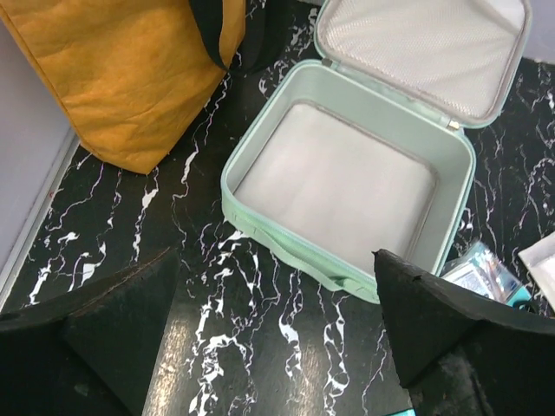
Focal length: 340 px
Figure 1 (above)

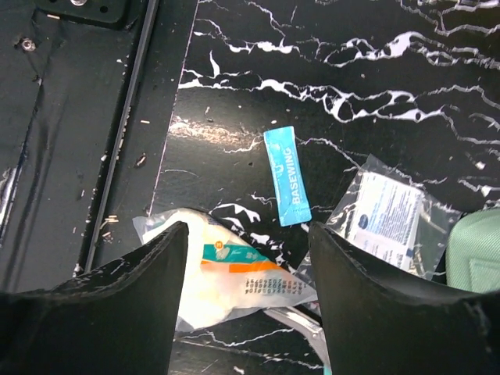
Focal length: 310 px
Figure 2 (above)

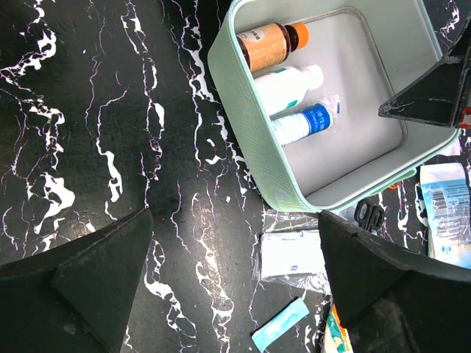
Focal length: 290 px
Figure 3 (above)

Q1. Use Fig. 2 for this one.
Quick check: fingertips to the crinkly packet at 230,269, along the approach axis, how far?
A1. 18 mm

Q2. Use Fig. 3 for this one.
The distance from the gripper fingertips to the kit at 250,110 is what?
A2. 156 mm

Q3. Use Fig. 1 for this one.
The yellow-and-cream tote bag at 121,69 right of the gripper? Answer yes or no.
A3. no

